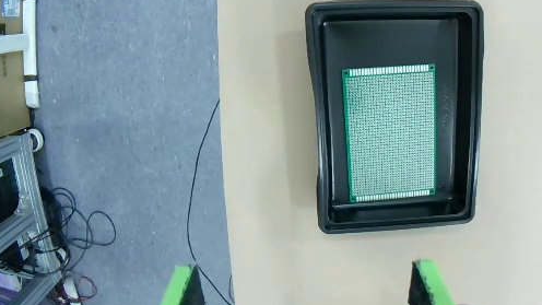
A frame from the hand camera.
After exchanging the two side halves of this picture, would the right half contain the green BCB? -> no
If air were blown at the ESD tray @ (393,9) from the photo's middle outward, which way would the ESD tray @ (393,9) be pushed, left or right? -> right
